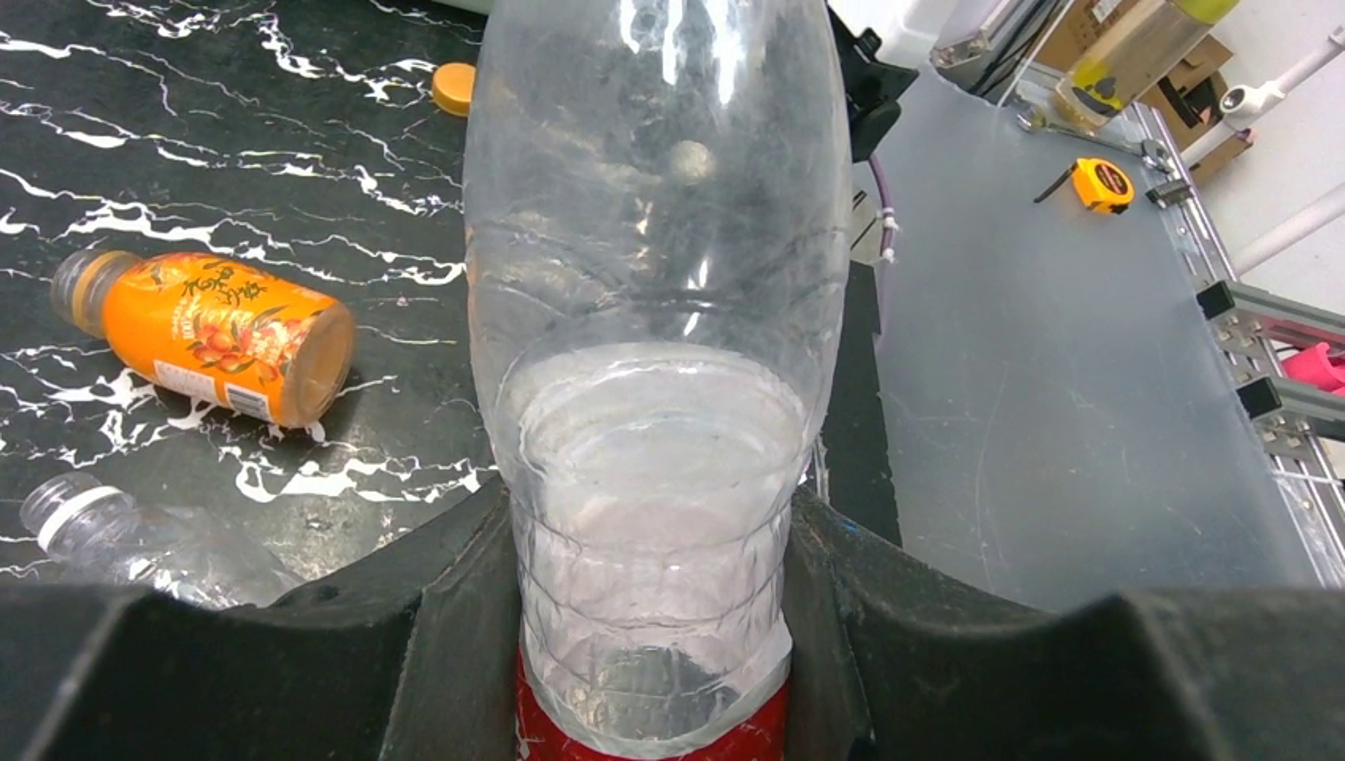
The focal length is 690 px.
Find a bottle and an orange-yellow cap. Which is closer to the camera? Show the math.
Bottle: at (230, 336), depth ≈ 28.8 cm
Orange-yellow cap: at (455, 75), depth ≈ 47.2 cm
Depths: 28.8 < 47.2
Closer: bottle
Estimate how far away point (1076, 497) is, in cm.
49.0
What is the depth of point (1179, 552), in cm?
49.8
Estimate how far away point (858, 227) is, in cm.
54.4
